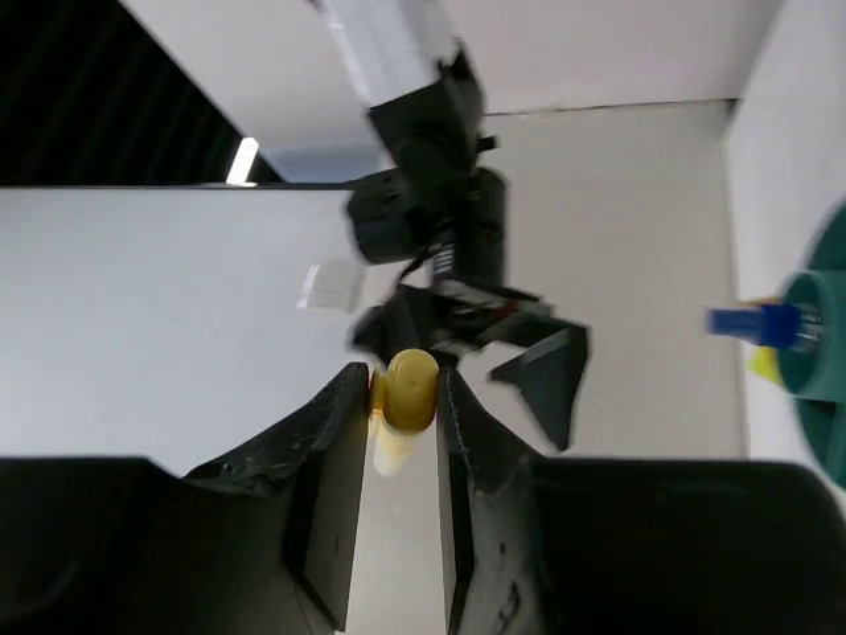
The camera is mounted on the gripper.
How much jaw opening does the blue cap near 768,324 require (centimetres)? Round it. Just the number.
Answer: 2
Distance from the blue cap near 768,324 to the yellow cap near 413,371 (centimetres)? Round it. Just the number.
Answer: 21
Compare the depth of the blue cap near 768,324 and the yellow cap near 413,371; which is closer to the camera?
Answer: yellow cap
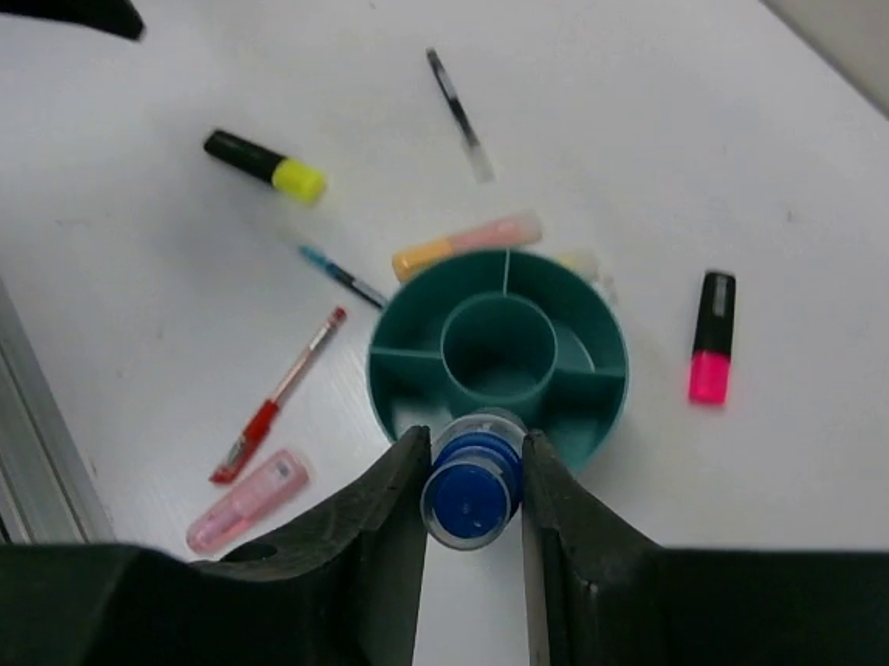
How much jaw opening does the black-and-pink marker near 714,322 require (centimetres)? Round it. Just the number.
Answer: 3
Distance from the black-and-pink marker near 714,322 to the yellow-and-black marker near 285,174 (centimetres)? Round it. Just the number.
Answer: 35
